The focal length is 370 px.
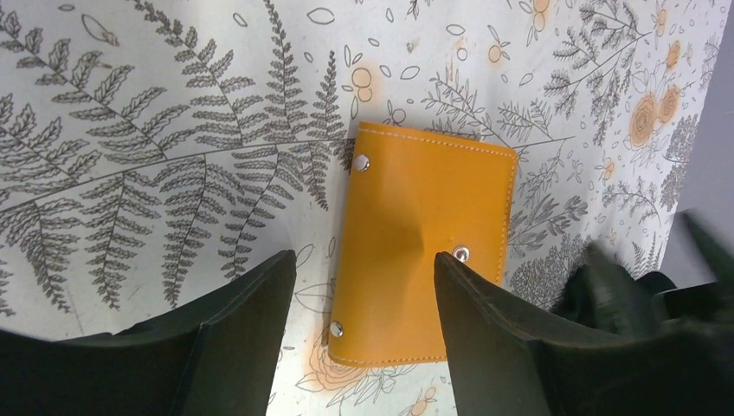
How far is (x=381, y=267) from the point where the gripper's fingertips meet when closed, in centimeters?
1.1

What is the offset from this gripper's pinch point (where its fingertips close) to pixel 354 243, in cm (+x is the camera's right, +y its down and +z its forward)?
(-0.4, -0.6, 0.3)

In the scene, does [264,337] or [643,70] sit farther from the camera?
[643,70]

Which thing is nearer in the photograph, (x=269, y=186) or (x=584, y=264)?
(x=269, y=186)

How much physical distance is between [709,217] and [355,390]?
422mm

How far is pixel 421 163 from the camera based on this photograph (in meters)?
0.152

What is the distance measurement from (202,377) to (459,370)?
7.4cm

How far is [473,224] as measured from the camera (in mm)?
171

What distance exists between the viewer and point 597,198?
0.277 metres

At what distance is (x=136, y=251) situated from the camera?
0.398ft

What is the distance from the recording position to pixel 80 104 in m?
0.104

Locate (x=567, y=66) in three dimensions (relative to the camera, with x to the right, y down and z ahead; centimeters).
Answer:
(11.7, -8.6, 21.7)

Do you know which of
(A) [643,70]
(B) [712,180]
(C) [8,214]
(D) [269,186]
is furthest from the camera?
(B) [712,180]

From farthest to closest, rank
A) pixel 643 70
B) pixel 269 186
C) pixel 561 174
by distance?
pixel 643 70 → pixel 561 174 → pixel 269 186

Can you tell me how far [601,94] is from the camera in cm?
24.4

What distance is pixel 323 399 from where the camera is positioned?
0.595ft

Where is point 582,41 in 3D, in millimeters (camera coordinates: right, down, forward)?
(126, -101, 219)

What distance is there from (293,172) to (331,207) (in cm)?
2.3

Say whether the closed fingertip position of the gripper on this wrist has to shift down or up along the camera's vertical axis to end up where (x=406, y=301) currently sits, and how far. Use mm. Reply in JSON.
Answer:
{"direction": "down", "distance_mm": 21}

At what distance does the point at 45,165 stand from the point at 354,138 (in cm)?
10.0

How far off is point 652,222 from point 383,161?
1.075 ft

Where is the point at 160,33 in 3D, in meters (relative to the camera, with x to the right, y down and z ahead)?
(-0.062, -0.053, 0.110)

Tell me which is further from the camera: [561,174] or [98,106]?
[561,174]

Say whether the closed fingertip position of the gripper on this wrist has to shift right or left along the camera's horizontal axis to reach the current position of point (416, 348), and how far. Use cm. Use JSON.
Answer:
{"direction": "right", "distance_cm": 2.4}

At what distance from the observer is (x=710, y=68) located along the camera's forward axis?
0.324 meters

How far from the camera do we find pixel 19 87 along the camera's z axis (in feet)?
0.319

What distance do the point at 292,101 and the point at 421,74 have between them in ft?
0.201
